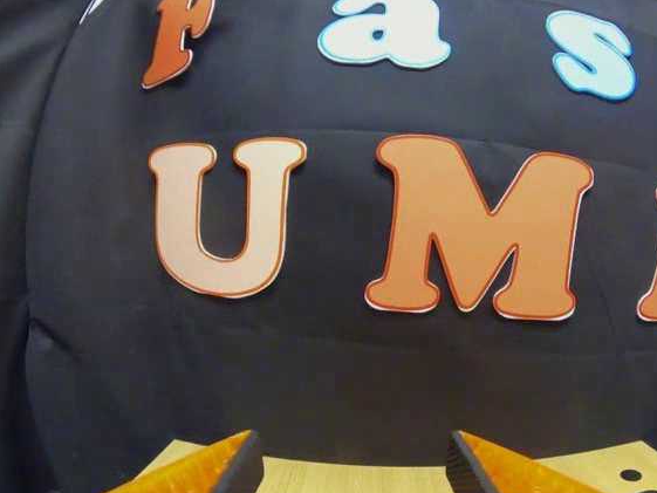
**Question:** What distance is the point at (267, 50) from the camera at?
**Answer:** Approx. 64.0 cm.

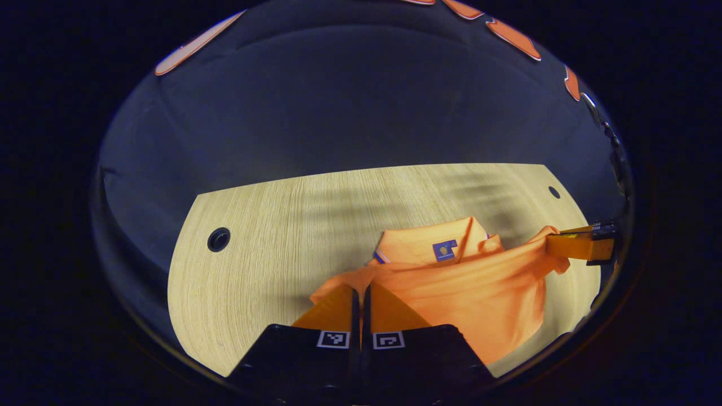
**Question:** What distance is the point at (363, 215) from the camera at?
**Answer:** Approx. 30.5 cm.

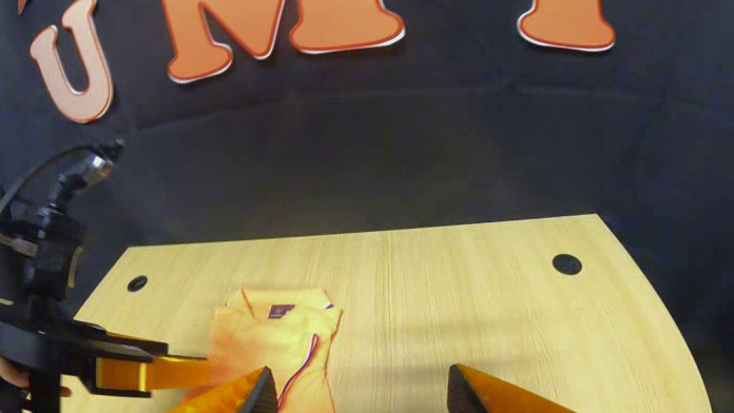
**Question:** What distance is the point at (317, 350) from the camera at?
**Answer:** Approx. 42.2 cm.

